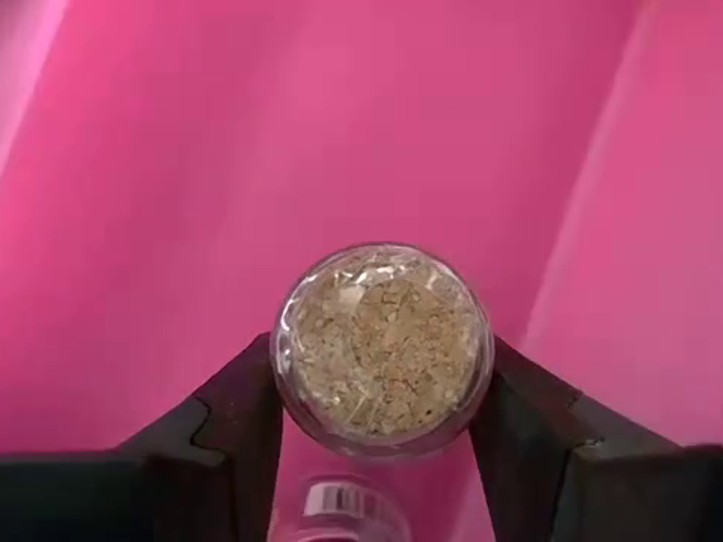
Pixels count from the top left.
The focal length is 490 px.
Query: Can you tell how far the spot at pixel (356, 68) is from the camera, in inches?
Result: Approx. 5.6 in
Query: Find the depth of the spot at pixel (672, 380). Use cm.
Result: Approx. 14.3 cm
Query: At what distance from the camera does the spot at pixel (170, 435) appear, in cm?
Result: Approx. 6.0 cm
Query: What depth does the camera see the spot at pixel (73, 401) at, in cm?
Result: Approx. 14.1 cm
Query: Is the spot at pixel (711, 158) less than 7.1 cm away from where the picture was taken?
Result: No
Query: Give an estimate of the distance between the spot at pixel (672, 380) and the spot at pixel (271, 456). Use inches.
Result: Approx. 4.6 in
